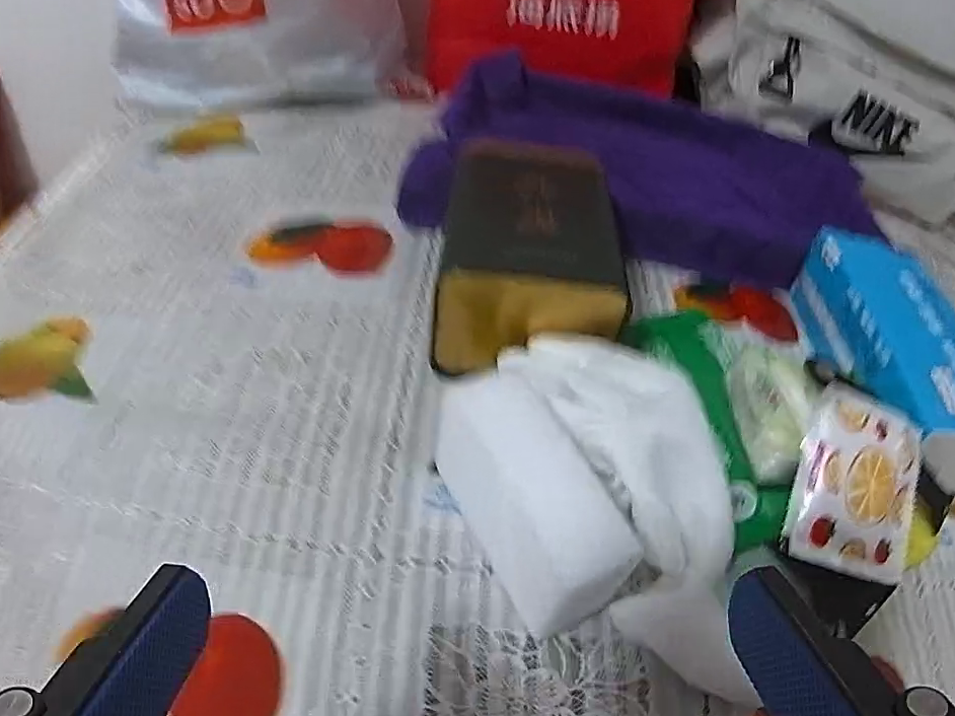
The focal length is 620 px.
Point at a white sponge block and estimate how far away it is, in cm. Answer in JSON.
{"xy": [533, 501], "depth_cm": 18.1}
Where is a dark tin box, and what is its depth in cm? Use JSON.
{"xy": [528, 258], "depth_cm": 24.4}
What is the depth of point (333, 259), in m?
0.330
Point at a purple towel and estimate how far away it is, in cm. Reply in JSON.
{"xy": [645, 176], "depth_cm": 43.2}
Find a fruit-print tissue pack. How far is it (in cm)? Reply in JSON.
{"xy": [853, 491], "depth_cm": 19.4}
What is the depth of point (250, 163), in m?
0.394
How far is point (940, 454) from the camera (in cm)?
22.8
